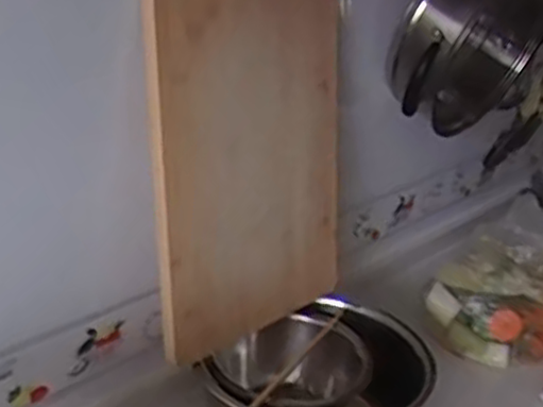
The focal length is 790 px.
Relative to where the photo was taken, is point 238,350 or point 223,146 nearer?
point 223,146

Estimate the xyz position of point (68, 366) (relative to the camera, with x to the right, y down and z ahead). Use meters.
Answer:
(-0.208, 0.166, 0.804)

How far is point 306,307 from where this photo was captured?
998mm

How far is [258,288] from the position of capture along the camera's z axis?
36.09 inches

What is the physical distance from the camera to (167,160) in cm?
76.0

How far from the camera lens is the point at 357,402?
38.38 inches

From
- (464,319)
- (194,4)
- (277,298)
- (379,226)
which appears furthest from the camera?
(379,226)

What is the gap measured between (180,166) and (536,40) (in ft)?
2.145

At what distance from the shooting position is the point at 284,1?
2.793 feet

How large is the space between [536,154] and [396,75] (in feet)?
2.680

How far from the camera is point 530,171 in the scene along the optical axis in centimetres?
183.0

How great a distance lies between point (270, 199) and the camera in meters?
0.893

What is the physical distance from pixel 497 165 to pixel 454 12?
64.7cm

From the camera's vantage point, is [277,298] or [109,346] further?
[277,298]

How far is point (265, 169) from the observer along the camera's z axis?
876mm

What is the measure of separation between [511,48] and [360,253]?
1.229 feet

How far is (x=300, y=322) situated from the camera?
0.987 m

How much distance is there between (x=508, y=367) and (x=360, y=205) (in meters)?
0.318

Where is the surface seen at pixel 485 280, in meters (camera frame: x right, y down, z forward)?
(0.305, 0.109, 1.121)

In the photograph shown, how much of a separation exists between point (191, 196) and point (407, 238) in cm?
68.4

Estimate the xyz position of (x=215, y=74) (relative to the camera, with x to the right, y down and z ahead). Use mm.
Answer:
(-56, -129, 789)

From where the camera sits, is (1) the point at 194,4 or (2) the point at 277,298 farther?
(2) the point at 277,298

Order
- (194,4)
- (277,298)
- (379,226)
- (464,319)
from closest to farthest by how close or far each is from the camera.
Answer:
(194,4) < (277,298) < (464,319) < (379,226)
